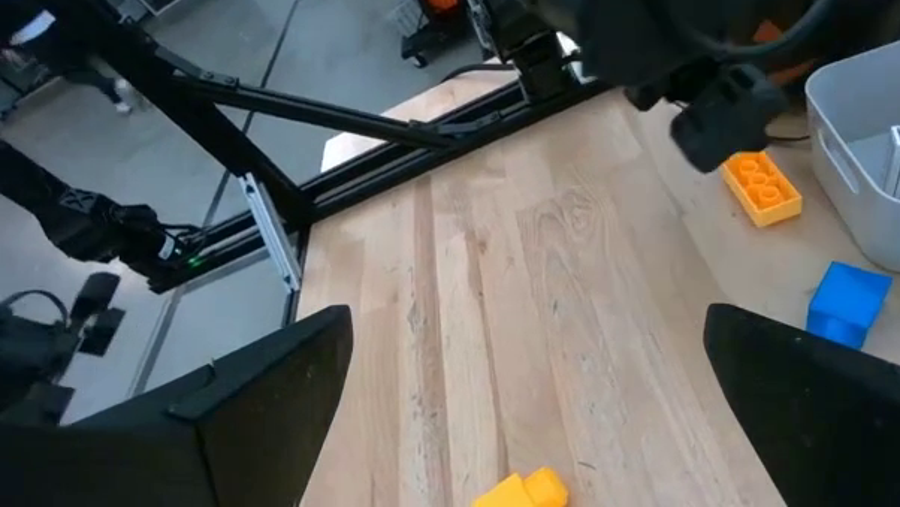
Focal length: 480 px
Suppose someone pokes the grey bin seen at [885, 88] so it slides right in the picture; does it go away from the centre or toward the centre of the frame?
away from the centre
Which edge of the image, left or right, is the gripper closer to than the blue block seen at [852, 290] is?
left
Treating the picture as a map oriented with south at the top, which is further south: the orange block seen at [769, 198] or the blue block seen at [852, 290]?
the orange block
